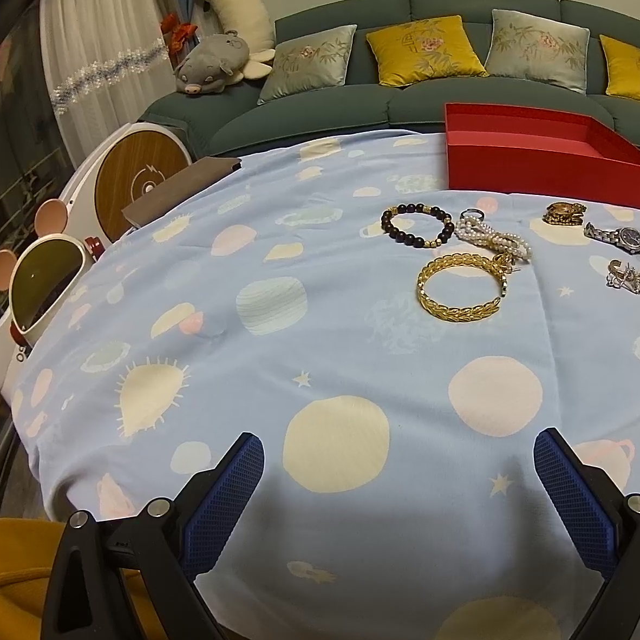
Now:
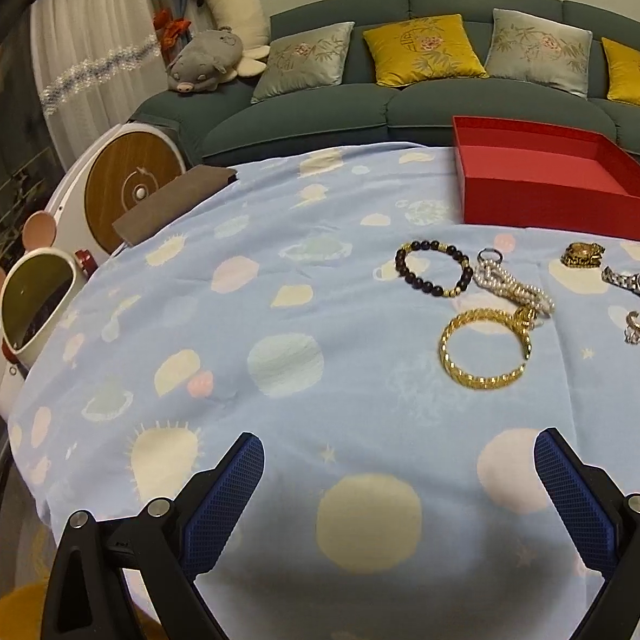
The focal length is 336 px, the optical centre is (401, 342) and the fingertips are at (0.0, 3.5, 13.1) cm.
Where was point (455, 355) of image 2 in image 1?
[432, 293]
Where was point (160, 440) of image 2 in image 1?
[149, 376]
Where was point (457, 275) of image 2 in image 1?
[439, 230]
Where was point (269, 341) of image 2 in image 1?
[257, 285]
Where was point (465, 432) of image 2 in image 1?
[438, 359]
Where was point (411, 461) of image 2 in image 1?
[382, 384]
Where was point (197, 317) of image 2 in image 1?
[196, 277]
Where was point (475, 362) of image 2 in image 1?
[451, 299]
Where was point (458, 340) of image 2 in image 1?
[435, 281]
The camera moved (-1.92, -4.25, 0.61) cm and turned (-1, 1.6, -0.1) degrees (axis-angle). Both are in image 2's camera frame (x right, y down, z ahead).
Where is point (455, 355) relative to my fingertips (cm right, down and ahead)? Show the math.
Match in image 1: (432, 293)
Lens distortion: small
With the camera's turn undone = (432, 293) rotated by (1, -1.6, 0.1) degrees = (423, 287)
Disparity in y = 287 - 355 = -68 px
Pixels from centre = 287 - 342 = -55 px
Depth = (focal length * move down - pixels from centre * move ahead) / disparity = (336 * (-4.25) - (-55) * 0.61) / (-68) = (-1428 - (-33.55)) / (-68) = -1394.45 / (-68) = 20.5 cm
Right of the camera = (x - centre x) * depth / focal length = (455 - 401) * 20.5 / 336 = 3.3 cm
Down from the camera = (y - centre y) * depth / focal length = (355 - 342) * 20.5 / 336 = 0.8 cm
From the fingertips = (right, down, depth) - fingertips = (3.3, 0.8, 20.5) - (0.0, 3.5, 13.1) = (3.3, -2.7, 7.4) cm
Between the fingers? no
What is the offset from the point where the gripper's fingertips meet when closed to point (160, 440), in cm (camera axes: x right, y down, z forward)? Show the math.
Match in image 1: (149, 376)
Lens distortion: too large to triangulate
Estimated depth ≈ 16.8 cm
Right of the camera ≈ -15.5 cm
Down from the camera ≈ 6.3 cm
From the fingertips = (right, down, depth) - fingertips = (-15.5, 6.3, 16.8) - (0.0, 3.5, 13.1) = (-15.5, 2.8, 3.7) cm
Between the fingers? no
